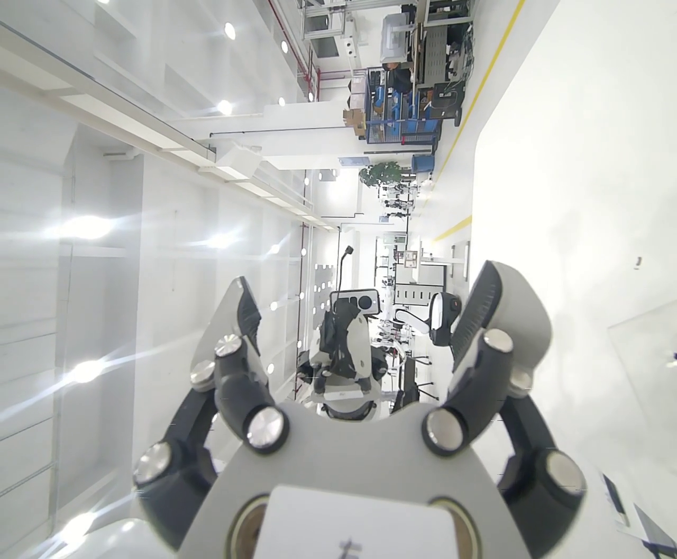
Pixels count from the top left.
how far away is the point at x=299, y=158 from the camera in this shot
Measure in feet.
16.0 ft.
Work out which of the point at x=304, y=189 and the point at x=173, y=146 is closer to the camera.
The point at x=173, y=146.
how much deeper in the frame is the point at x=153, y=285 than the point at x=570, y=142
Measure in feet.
10.8 ft.
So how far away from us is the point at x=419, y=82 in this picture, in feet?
12.4 ft.
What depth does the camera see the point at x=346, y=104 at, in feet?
15.4 ft.
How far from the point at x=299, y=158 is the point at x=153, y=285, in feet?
11.2 ft.
